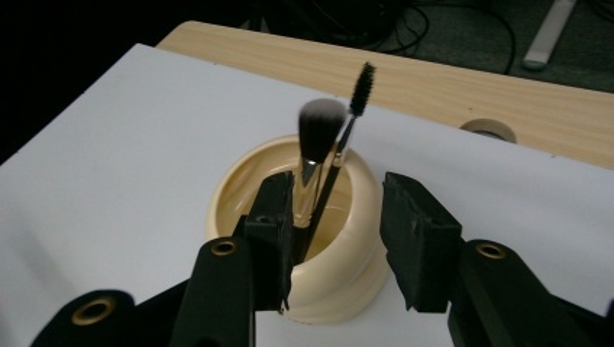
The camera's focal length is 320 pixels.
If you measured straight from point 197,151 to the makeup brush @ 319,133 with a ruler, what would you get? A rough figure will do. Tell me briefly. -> Straight-line distance, point 197,151 to the makeup brush @ 319,133: 9 in.
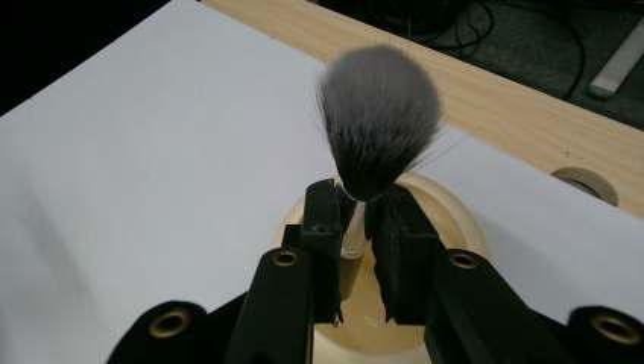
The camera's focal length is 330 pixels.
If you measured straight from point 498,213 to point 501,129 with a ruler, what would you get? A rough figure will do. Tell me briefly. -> Straight-line distance, point 498,213 to point 501,129: 4 in.
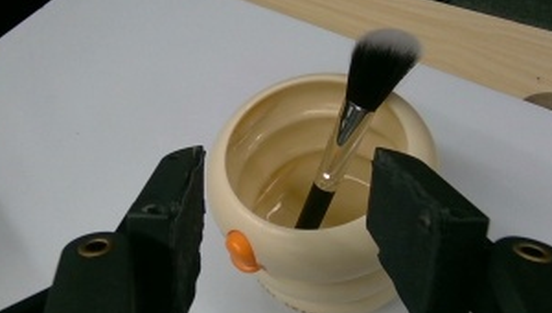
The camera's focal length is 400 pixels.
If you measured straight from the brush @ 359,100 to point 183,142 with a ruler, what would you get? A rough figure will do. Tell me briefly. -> Straight-line distance, the brush @ 359,100 to point 183,142: 7 in.
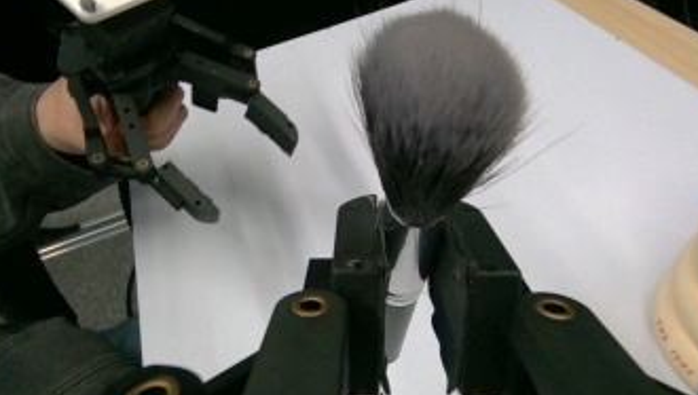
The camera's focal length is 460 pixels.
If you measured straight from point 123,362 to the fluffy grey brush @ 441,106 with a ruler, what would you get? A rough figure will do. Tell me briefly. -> Straight-line distance, point 123,362 to the fluffy grey brush @ 441,106: 15 in.
